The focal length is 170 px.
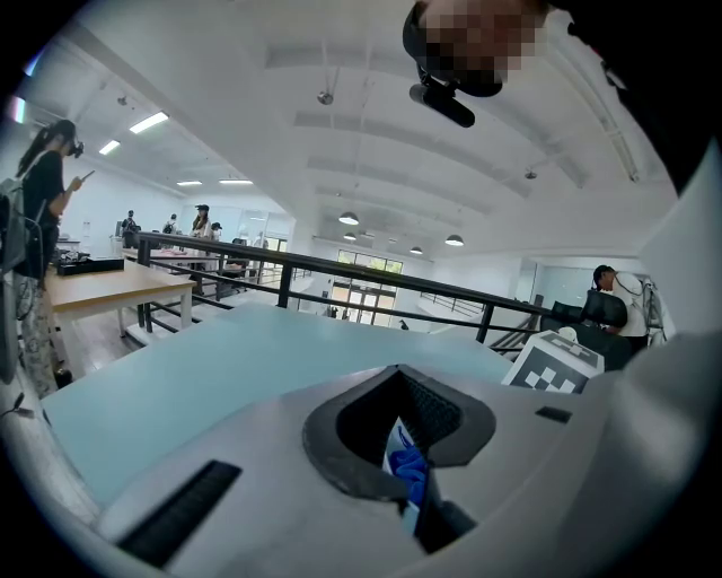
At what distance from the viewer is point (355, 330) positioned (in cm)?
70.7

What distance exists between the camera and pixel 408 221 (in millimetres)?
6008

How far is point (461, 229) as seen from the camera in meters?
5.576

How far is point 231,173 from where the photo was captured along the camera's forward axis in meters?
3.679

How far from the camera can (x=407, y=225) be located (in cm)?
609.2

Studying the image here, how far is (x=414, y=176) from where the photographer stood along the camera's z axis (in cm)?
391.3

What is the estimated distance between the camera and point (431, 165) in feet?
10.867

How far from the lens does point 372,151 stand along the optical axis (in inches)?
131.37

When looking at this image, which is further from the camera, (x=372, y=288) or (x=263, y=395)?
(x=372, y=288)

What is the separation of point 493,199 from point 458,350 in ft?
16.870

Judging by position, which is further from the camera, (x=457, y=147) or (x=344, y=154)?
(x=344, y=154)

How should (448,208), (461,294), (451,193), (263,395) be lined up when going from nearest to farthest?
1. (263,395)
2. (461,294)
3. (451,193)
4. (448,208)

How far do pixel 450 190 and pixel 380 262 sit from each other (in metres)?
3.638

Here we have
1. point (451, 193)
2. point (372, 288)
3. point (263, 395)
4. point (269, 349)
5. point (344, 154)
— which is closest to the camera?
point (263, 395)

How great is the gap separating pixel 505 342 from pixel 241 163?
18.657 feet

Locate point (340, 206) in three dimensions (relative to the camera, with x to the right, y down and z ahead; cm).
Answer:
(-68.9, -282.7, 587.4)

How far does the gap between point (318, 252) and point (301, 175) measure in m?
3.060

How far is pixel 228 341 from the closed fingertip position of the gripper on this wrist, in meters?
0.460

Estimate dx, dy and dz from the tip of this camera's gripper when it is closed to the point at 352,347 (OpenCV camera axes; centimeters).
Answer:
(-2.9, 16.4, 43.1)

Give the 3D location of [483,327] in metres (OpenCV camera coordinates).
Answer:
(0.891, 0.327, 1.020)

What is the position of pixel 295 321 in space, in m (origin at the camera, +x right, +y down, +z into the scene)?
(-0.260, 0.159, 0.652)

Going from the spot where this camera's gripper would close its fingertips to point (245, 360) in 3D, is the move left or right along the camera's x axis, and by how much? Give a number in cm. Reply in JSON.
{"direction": "left", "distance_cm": 27.2}

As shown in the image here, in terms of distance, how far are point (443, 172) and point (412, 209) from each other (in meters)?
1.926

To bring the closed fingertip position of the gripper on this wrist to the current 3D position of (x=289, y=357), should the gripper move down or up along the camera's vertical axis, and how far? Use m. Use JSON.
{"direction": "down", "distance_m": 0.142}

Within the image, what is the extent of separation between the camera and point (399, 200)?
515.7cm

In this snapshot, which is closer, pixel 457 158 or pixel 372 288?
pixel 457 158

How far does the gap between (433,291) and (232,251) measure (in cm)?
129.7
